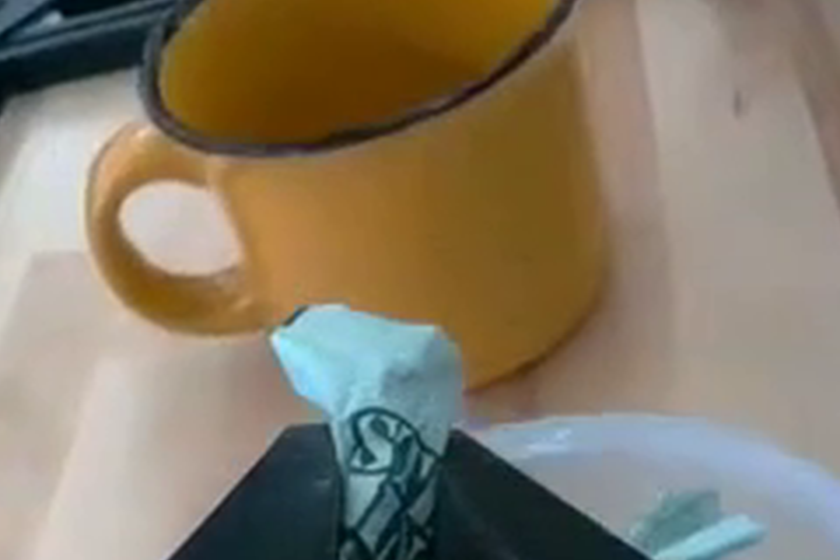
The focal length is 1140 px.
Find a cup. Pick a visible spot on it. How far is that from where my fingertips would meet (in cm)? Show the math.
Where the fingertips would meet: at (381, 479), depth: about 11.0 cm
Cup: at (362, 82), depth: about 32.7 cm
Ahead = object depth - fingertip depth = 32.7 - 11.0 = 21.7 cm
Right of the fingertips: about 1.5 cm
Down from the fingertips: about -7.6 cm
Total distance = sqrt(ahead^2 + right^2 + down^2) = sqrt(21.7^2 + 1.5^2 + (-7.6)^2) = 23.0 cm
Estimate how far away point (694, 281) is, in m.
0.301
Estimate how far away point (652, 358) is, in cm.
28.8
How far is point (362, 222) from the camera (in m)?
0.255
